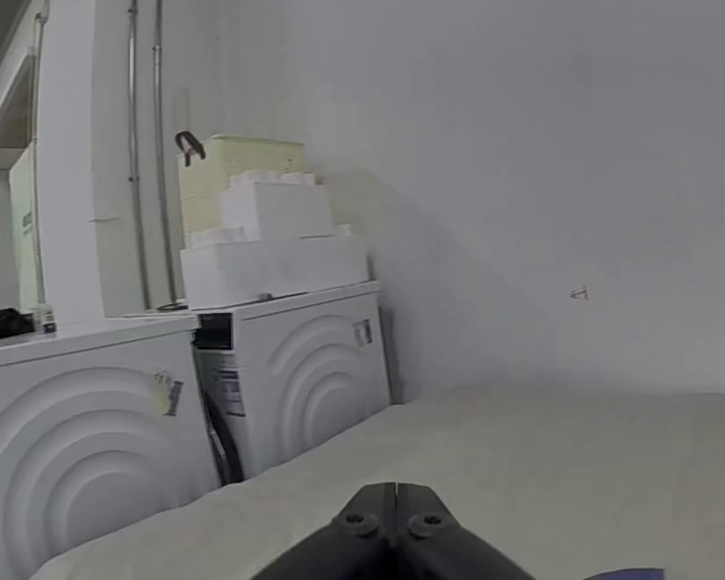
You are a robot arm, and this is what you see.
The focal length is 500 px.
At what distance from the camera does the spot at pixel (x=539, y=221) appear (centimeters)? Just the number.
131.3
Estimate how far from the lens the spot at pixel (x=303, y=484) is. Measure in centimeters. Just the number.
89.3
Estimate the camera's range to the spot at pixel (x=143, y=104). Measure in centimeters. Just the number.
185.0
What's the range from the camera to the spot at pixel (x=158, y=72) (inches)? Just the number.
74.7
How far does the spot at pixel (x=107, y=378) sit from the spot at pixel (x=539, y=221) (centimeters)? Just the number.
113.2
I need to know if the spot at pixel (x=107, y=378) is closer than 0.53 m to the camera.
Nope
